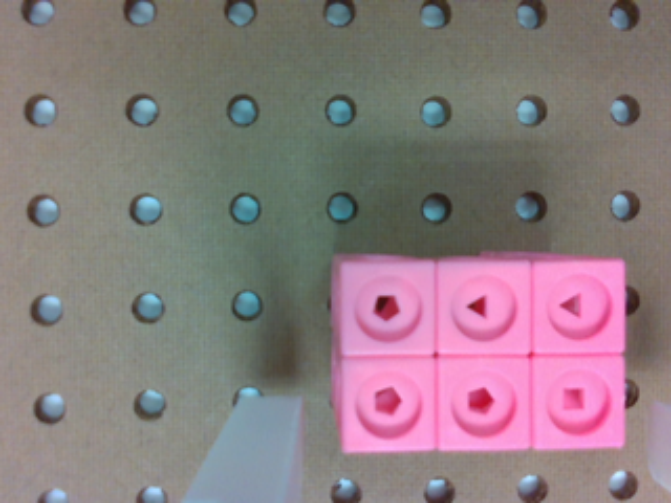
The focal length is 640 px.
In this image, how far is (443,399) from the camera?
12.8cm

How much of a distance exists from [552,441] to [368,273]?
1.98 inches

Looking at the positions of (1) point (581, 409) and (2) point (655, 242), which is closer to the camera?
(1) point (581, 409)

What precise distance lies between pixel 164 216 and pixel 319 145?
44 mm

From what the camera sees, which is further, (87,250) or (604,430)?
(87,250)

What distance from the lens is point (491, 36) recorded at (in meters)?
0.169

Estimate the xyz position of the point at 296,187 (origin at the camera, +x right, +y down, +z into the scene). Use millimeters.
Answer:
(-10, -17, 168)

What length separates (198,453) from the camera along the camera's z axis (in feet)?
0.557

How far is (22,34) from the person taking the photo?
163mm

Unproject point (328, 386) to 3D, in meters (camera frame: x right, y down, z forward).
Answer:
(-0.002, 0.036, 0.171)

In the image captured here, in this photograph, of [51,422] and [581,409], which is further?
[51,422]

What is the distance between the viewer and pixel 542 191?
0.171m

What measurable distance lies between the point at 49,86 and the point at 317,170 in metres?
0.071

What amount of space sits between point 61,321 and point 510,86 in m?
0.131

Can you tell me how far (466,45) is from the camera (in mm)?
169

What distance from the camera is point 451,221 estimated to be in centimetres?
17.0

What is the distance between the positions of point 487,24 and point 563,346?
3.45 inches

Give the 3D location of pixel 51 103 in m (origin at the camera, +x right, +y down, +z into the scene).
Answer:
(-0.073, -0.038, 0.166)

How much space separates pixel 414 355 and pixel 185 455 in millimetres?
76

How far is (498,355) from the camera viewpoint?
0.129 metres

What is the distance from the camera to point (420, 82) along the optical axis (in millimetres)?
168
